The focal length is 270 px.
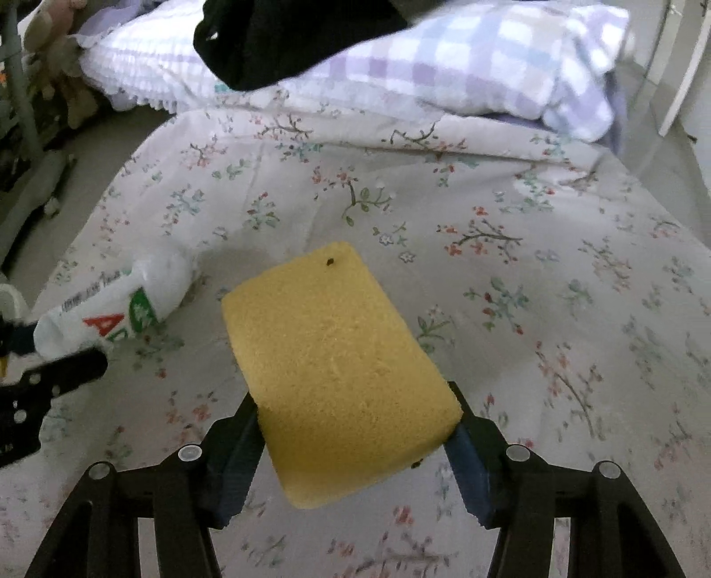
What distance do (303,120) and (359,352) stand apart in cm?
18.7

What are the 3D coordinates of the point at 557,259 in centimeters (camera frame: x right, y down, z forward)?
(14.2, -2.7, 15.6)

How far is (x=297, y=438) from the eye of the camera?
0.088m

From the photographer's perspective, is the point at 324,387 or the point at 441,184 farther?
the point at 441,184

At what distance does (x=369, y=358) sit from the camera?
0.323ft

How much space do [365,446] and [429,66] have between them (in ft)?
0.651

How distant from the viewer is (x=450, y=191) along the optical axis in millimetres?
169

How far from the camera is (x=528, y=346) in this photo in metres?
0.136

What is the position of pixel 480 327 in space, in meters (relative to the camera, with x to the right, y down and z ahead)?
(0.071, 0.015, 0.143)

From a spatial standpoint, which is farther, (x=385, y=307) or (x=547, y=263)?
(x=547, y=263)

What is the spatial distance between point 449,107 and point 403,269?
0.105 meters

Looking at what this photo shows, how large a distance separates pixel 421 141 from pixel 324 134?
0.243ft

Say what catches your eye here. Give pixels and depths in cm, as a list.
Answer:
- yellow sponge [334,370]: 9.8 cm

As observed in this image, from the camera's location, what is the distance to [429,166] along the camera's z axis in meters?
0.169

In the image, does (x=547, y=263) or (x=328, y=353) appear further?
(x=547, y=263)

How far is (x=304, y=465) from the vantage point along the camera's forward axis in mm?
84

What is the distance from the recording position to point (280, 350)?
0.339 ft

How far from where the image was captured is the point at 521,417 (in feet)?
0.397
